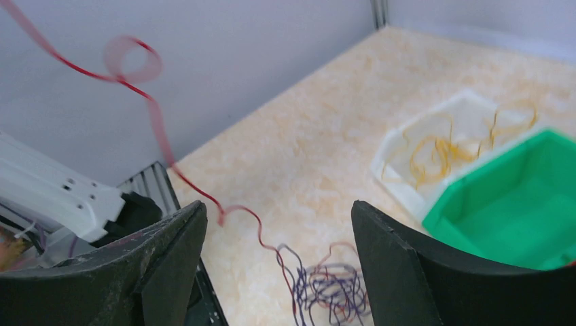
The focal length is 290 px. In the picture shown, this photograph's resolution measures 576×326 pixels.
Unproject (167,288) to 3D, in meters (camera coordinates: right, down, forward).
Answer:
(-0.041, 0.042, 0.099)

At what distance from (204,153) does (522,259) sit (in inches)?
23.52

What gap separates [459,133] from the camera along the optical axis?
44.4cm

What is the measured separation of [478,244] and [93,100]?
71.1cm

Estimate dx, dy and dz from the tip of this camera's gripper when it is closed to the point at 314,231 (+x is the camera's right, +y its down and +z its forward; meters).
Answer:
(0.044, 0.082, 0.301)

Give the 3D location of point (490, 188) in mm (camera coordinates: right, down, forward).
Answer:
(251, 29, 360)

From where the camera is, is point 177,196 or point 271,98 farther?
point 271,98

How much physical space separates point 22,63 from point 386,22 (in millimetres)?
844

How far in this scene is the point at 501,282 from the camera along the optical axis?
0.049 meters

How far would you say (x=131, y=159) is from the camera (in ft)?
2.269

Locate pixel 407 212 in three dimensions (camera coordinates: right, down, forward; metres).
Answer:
(0.171, 0.068, 0.418)

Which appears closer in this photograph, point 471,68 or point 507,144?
point 507,144

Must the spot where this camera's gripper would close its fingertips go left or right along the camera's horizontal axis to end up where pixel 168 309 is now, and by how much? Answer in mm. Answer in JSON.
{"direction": "left", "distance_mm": 37}

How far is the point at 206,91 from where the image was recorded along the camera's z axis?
700 millimetres

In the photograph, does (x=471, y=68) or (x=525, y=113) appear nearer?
(x=525, y=113)

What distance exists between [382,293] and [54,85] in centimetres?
68.1

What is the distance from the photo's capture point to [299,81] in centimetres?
81.5

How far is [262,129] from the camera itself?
674 millimetres

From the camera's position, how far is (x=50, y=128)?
0.579 metres

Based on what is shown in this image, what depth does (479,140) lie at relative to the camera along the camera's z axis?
0.434m

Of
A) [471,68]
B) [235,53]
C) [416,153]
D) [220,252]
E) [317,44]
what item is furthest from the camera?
[317,44]

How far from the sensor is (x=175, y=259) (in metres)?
0.106

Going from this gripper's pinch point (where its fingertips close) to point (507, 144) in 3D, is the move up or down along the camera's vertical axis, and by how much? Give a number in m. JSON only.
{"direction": "up", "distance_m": 0.045}

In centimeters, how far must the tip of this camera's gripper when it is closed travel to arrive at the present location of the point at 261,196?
39.0

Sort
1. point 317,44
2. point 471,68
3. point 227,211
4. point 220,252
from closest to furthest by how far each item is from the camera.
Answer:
point 220,252 → point 227,211 → point 471,68 → point 317,44

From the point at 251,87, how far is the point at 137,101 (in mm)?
268

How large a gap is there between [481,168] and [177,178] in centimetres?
57.1
